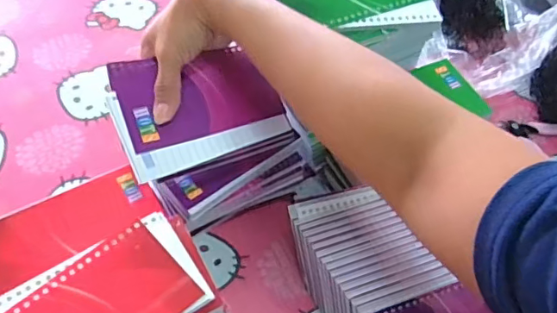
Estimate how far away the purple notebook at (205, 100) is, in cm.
43.3
